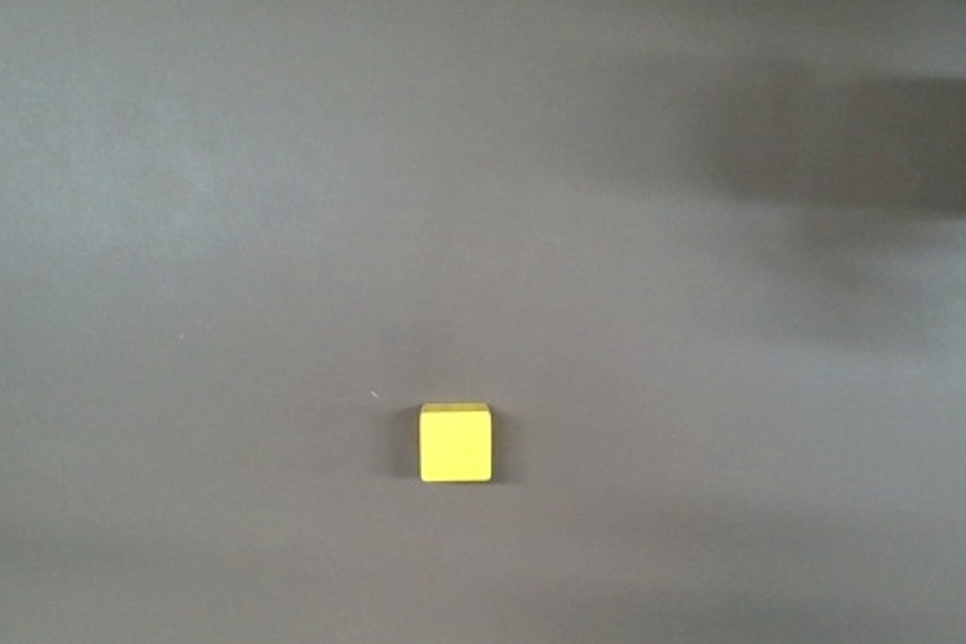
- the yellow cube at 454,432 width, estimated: 5.0 centimetres
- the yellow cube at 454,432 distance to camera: 53.6 centimetres
